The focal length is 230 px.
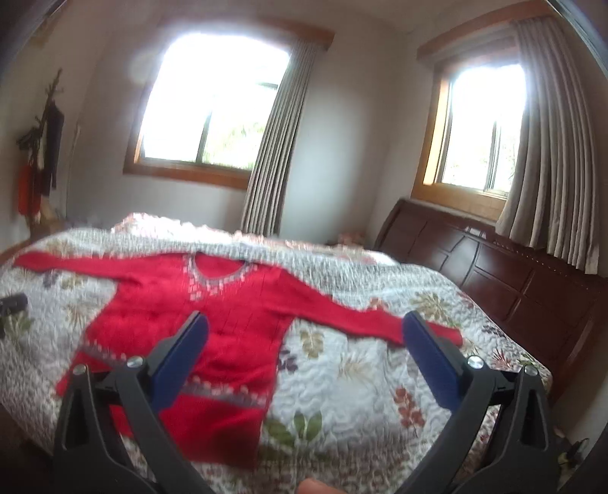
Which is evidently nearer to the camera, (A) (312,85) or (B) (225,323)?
(B) (225,323)

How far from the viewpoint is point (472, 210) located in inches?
39.96

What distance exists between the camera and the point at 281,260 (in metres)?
0.648

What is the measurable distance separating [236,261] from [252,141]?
5.621ft

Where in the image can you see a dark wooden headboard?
(513, 289)

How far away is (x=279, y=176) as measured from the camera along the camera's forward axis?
1863mm

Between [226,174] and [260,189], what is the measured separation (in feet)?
1.192

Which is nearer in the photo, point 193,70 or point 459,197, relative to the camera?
point 459,197

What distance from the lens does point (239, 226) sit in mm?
2002

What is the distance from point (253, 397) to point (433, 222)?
134.3 centimetres

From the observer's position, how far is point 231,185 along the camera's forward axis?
1.932m

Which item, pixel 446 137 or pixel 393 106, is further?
pixel 393 106

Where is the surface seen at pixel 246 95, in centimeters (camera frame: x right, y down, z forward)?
(-56.3, -143.4, 177.5)

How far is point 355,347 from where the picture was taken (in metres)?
0.389

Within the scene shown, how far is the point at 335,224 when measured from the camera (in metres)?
2.148

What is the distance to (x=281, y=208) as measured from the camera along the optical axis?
1939 mm

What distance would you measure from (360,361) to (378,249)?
1.417 meters

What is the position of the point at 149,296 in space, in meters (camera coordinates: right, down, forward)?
(-0.309, 0.093, 0.376)
